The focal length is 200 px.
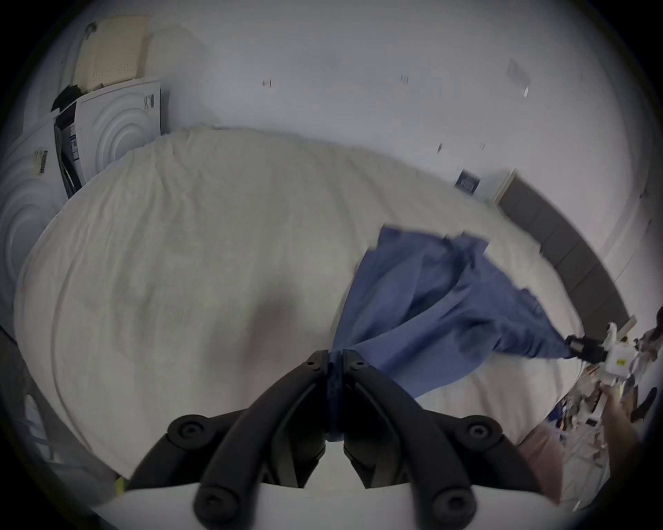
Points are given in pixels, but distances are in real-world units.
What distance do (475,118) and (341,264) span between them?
1.243 metres

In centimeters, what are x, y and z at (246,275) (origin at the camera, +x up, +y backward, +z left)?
(-1.3, -23.2, 10.7)

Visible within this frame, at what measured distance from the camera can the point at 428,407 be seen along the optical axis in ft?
0.564

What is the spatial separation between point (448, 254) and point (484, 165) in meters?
1.143

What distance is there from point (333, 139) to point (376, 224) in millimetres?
773

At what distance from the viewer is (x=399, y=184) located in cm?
61.2

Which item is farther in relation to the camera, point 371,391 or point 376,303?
point 376,303

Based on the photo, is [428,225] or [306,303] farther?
[428,225]

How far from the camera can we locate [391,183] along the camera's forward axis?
0.588m

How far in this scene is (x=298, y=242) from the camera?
292mm

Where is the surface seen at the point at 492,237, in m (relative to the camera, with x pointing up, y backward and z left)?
(0.107, -0.576, -0.603)

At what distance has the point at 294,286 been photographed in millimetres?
240

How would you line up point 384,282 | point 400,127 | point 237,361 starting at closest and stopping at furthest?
point 237,361 < point 384,282 < point 400,127

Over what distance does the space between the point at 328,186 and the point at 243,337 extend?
0.379 meters

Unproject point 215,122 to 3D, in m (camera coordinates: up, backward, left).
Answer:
(0.794, -0.774, 0.644)

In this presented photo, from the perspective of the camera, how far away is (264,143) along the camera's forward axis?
59.6 cm

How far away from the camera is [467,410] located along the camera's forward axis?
0.569 feet

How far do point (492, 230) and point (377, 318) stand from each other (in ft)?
2.518

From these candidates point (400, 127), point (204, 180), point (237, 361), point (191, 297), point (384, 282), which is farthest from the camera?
point (400, 127)

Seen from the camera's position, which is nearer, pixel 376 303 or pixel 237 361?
pixel 237 361

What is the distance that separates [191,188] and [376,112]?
3.033 ft

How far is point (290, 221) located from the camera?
322 millimetres

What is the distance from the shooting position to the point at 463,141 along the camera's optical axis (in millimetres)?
829
